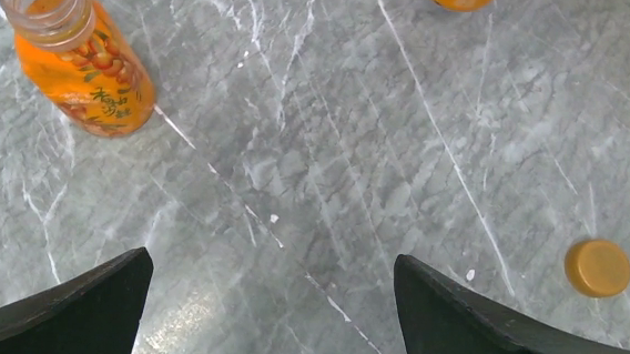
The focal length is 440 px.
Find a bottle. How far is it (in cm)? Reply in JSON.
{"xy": [73, 52], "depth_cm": 22.7}
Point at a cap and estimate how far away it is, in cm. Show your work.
Pixel: (598, 269)
Opposite edges: (598, 240), (598, 296)
Apparent size = 296 − 240 = 56 px
True size ≈ 3.9 cm
Depth = focal length × true size ÷ apparent size = 440 × 3.9 ÷ 56 = 30.6 cm
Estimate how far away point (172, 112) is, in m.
0.32
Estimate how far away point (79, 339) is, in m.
0.10
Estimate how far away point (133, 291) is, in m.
0.14
